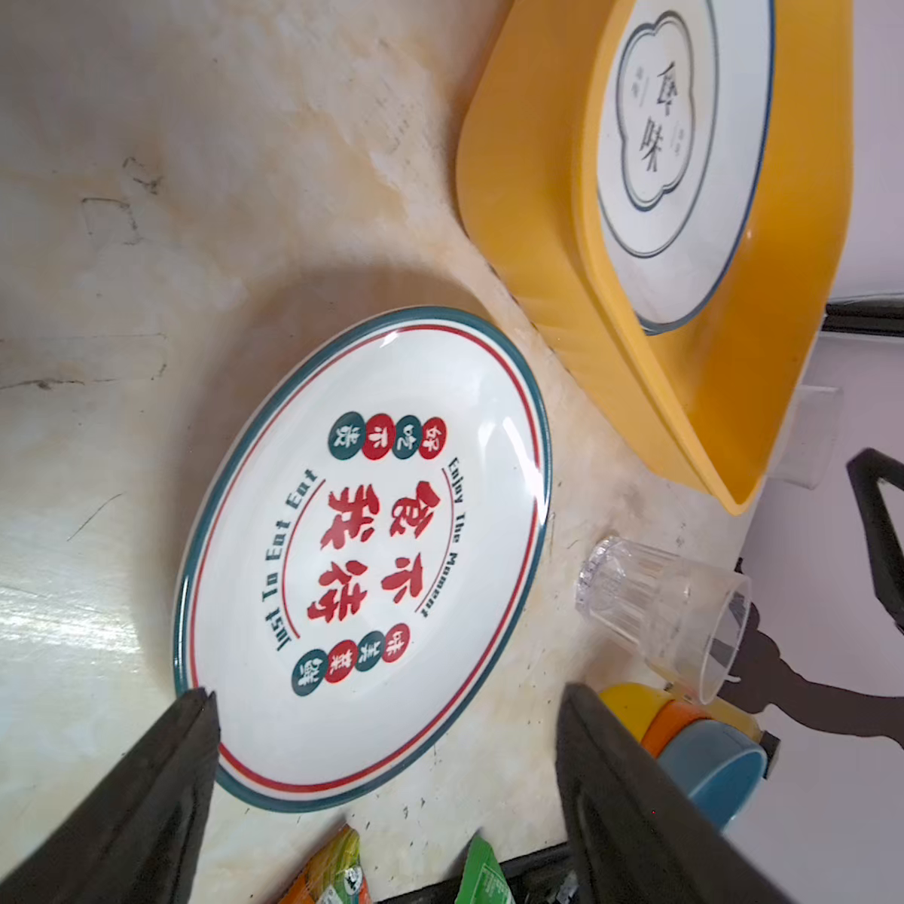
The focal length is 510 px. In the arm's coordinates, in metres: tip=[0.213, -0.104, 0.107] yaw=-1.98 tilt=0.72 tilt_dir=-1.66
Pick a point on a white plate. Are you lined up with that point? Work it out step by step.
White plate: at (361, 560)
Spot straight below the gripper: (208, 560)
Offset right in the picture: about 0.070 m
Offset up in the picture: about -0.031 m
Picture right, in the arm's axes = (cos(yaw), sin(yaw)) = (cos(-1.98), sin(-1.98)) = (-0.398, -0.917)
Picture up, in the arm's axes = (-sin(yaw), cos(yaw)) = (0.917, -0.398)
Move = offset right * picture right + offset up * picture up = 0.070 * (-0.398, -0.917) + (-0.031) * (0.917, -0.398) = (-0.056, -0.052) m
New position = tip + move = (0.213, -0.104) + (-0.056, -0.052) = (0.157, -0.156) m
Distance to move = sqrt((-0.056)^2 + (-0.052)^2) = 0.076 m
Lined up (within 0.02 m)? 0.076 >= 0.02, so no
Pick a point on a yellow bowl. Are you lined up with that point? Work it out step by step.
Yellow bowl: at (722, 400)
Spot straight below the gripper: (208, 560)
Offset right in the picture: about 0.414 m
Offset up in the picture: about -0.008 m (measured in the arm's xy plane; from this camera angle, the point appears above the landing spot)
Picture right, in the arm's axes = (cos(yaw), sin(yaw)) = (cos(-1.98), sin(-1.98)) = (-0.398, -0.917)
Picture up, in the arm's axes = (-sin(yaw), cos(yaw)) = (0.917, -0.398)
Move = offset right * picture right + offset up * picture up = 0.414 * (-0.398, -0.917) + (-0.008) * (0.917, -0.398) = (-0.172, -0.376) m
New position = tip + move = (0.213, -0.104) + (-0.172, -0.376) = (0.041, -0.480) m
Distance to move = sqrt((-0.172)^2 + (-0.376)^2) = 0.413 m
Lined up (within 0.02 m)? 0.413 >= 0.02, so no
